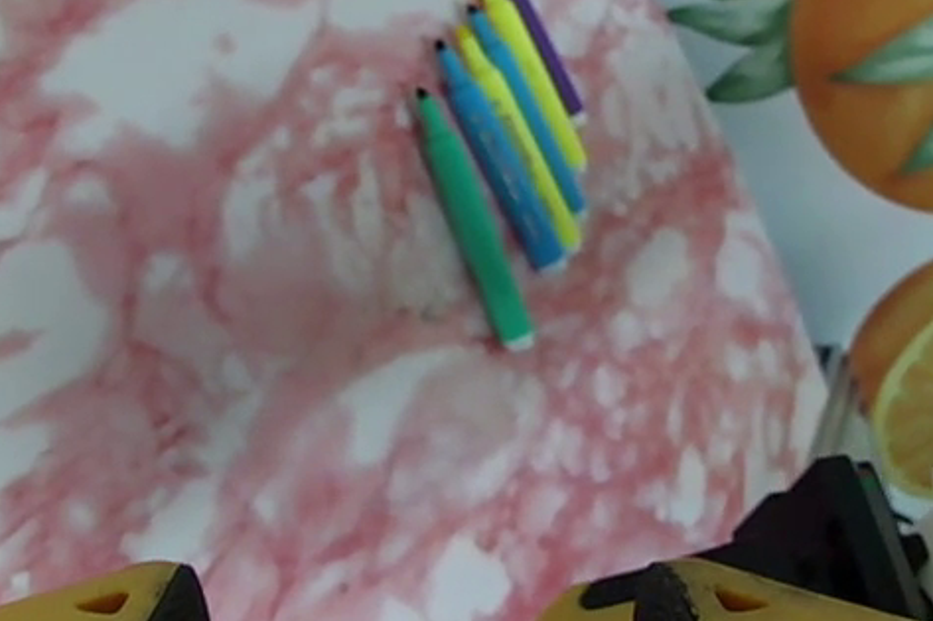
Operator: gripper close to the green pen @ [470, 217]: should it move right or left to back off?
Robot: left
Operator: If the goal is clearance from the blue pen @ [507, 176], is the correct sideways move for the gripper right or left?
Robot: left
